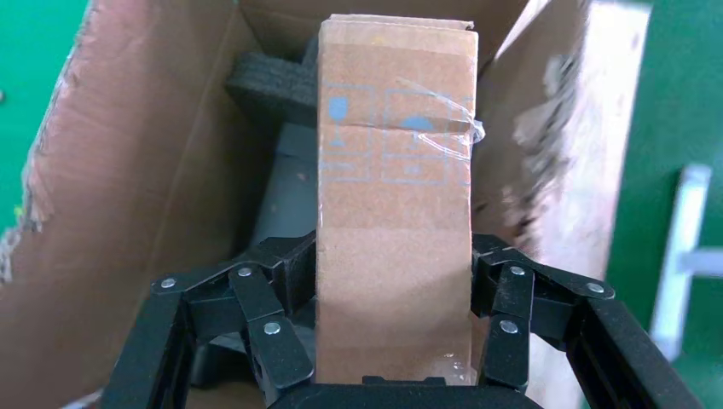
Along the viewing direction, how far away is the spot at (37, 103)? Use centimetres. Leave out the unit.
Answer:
47.4
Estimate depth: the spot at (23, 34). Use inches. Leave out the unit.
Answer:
18.9
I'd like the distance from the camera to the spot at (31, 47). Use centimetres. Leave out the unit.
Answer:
47.9
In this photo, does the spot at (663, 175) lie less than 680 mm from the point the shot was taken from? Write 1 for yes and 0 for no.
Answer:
1
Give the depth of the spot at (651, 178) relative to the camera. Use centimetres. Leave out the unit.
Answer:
48.2
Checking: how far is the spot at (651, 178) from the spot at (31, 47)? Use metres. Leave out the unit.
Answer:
0.827
